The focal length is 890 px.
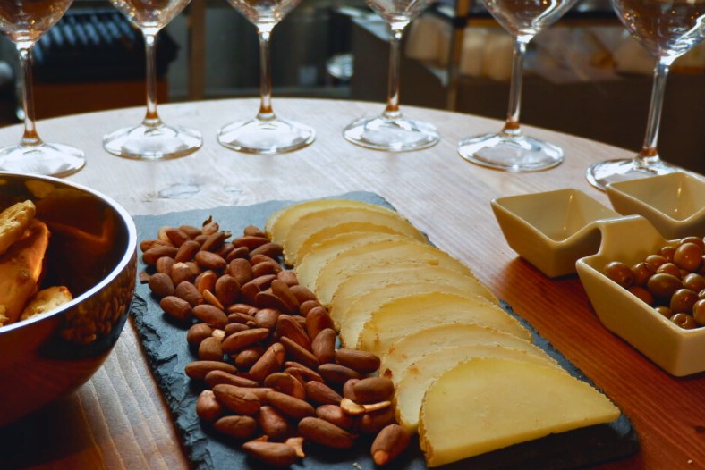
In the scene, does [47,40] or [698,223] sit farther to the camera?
[47,40]

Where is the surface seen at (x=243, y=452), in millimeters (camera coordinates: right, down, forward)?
(-61, 121, 502)

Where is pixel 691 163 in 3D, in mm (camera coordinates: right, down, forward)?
(950, -209, 2662)

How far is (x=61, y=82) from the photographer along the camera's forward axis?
8.30 feet

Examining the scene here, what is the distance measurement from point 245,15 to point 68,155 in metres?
0.28

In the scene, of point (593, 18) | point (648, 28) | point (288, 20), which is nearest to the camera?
point (648, 28)

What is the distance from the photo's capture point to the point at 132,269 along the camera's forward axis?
0.52 meters

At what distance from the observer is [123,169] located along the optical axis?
0.96 m

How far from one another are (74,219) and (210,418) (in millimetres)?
177

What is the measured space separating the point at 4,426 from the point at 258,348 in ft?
0.56

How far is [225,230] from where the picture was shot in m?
0.79

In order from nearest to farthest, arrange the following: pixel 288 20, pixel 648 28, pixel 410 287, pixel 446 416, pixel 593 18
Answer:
pixel 446 416 < pixel 410 287 < pixel 648 28 < pixel 593 18 < pixel 288 20

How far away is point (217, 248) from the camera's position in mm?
718

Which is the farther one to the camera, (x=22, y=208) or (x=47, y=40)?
(x=47, y=40)

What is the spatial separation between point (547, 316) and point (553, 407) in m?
0.18

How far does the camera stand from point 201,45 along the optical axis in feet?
8.40

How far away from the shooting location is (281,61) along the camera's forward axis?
373cm

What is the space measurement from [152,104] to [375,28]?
5.71ft

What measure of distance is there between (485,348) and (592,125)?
2102 mm

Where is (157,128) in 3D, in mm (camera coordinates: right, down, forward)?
(-242, -133, 1088)

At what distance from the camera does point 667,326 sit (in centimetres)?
61

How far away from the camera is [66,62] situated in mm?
2520

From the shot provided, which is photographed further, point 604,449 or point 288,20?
point 288,20
